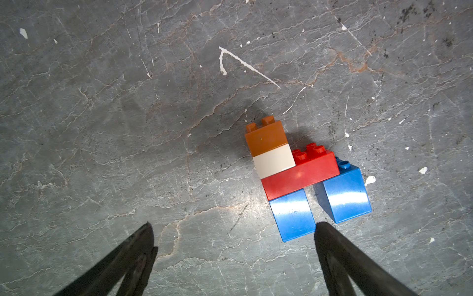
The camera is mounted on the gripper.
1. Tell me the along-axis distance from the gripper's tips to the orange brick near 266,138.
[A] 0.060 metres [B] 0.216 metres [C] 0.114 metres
[A] 0.060 metres
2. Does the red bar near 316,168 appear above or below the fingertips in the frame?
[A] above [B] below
[A] above
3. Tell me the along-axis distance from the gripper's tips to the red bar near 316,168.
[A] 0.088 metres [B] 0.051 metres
[B] 0.051 metres
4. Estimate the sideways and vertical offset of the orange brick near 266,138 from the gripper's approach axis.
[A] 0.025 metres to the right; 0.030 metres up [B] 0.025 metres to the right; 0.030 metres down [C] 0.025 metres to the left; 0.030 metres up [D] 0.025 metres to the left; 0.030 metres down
[A] 0.025 metres to the right; 0.030 metres up
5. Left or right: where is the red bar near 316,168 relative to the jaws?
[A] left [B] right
[B] right
